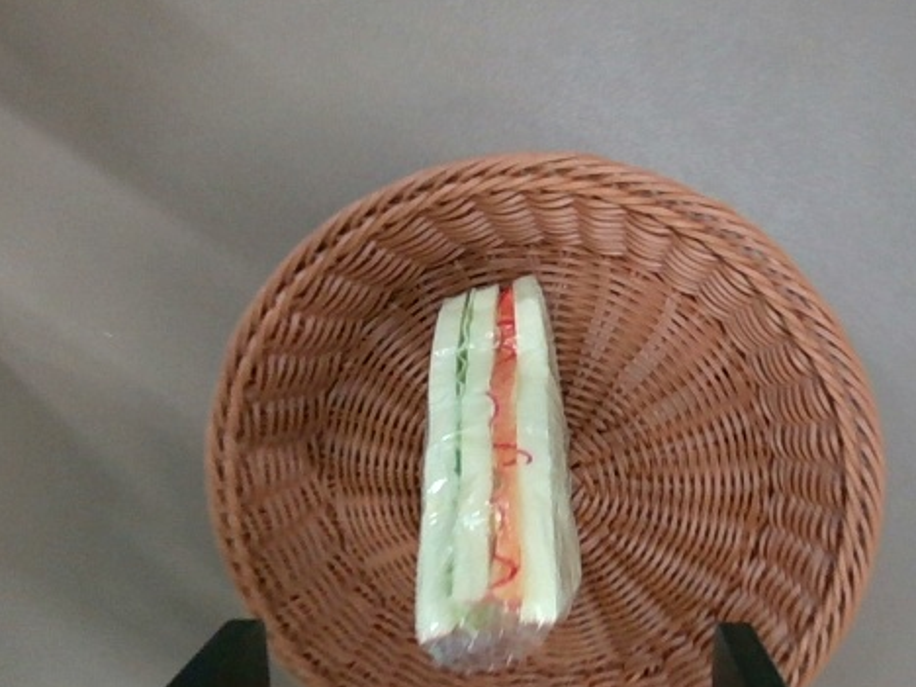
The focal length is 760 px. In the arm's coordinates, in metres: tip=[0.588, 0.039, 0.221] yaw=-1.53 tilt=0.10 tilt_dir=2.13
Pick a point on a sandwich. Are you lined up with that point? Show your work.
Sandwich: at (494, 474)
Spot straight below the gripper: (546, 461)
Gap right in the image ≈ -0.019 m
Gap up in the image ≈ -0.003 m
Image right, in the arm's axes = (cos(yaw), sin(yaw)) = (cos(-1.53), sin(-1.53)) = (0.041, -0.999)
Image up, in the arm's axes = (-sin(yaw), cos(yaw)) = (0.999, 0.041)
Move = gap right × image right + gap up × image up = -0.019 × (0.041, -0.999) + (-0.003) × (0.999, 0.041) = (-0.004, 0.019) m
Target = tip + move = (0.588, 0.039) + (-0.004, 0.019) = (0.584, 0.058) m
Distance to move = √((-0.004)² + 0.019²) = 0.019 m
Lined up (within 0.02 m)? 0.019 < 0.02, so yes
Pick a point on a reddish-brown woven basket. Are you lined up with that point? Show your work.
Reddish-brown woven basket: at (707, 402)
Spot straight below the gripper: (546, 461)
Gap right in the image ≈ 0.068 m
Gap up in the image ≈ 0.004 m
Image right, in the arm's axes = (cos(yaw), sin(yaw)) = (cos(-1.53), sin(-1.53)) = (0.041, -0.999)
Image up, in the arm's axes = (-sin(yaw), cos(yaw)) = (0.999, 0.041)
Move = gap right × image right + gap up × image up = 0.068 × (0.041, -0.999) + 0.004 × (0.999, 0.041) = (0.007, -0.068) m
Target = tip + move = (0.588, 0.039) + (0.007, -0.068) = (0.595, -0.029) m
Distance to move = √(0.007² + (-0.068)²) = 0.068 m
Lined up (within 0.02 m)? 0.068 ≥ 0.02, so no
